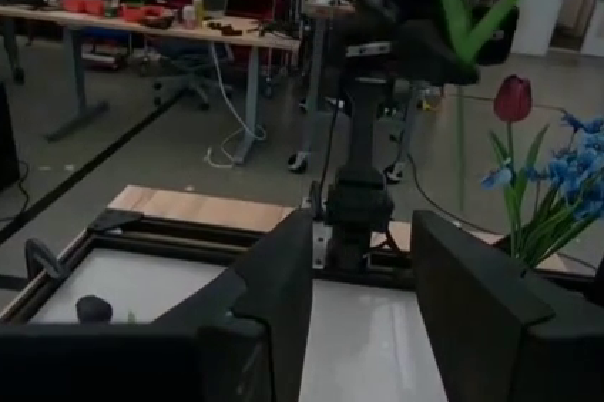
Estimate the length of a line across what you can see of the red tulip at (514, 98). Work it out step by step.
Actual size ≈ 3.1 cm
Edge pixels: (495, 98), (530, 98)
Apparent size = 530 - 495 = 35 px
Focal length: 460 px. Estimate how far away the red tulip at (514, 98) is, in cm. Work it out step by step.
Depth = focal length · actual size / apparent size = 460 · 3.1 / 35 = 40.7 cm
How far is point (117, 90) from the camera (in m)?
3.950
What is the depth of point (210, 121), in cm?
348.7
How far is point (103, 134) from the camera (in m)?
3.104
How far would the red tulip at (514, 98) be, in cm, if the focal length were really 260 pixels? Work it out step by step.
Depth = focal length · actual size / apparent size = 260 · 3.1 / 35 = 23.0 cm
